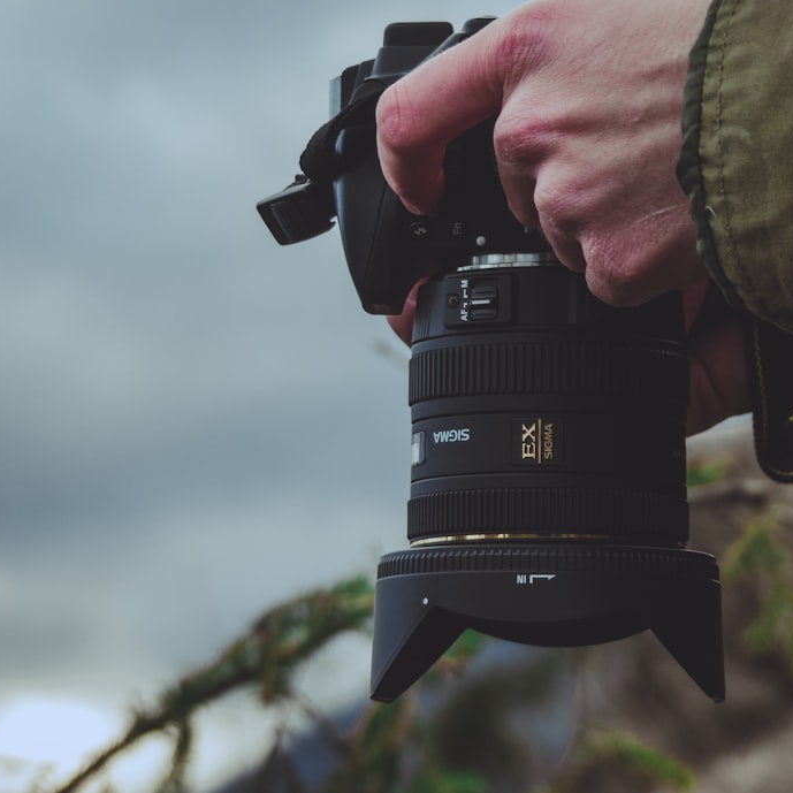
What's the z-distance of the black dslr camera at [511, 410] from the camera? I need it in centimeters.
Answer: 60.0
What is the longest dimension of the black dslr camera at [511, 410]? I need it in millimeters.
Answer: 210
